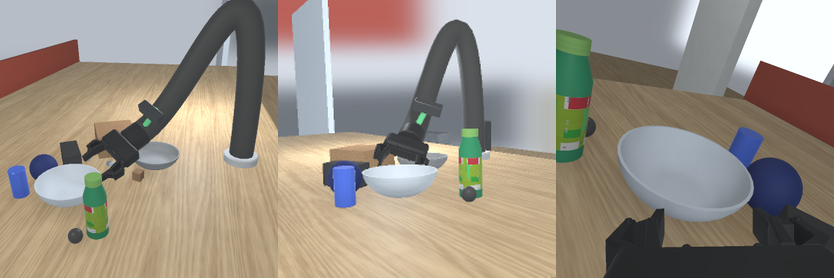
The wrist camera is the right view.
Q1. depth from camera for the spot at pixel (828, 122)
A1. Somewhere near 69.2 cm.

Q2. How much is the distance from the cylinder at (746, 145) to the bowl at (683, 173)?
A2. Best guess: 9.1 cm.

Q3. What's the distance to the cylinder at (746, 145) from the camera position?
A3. That's 29.1 cm.

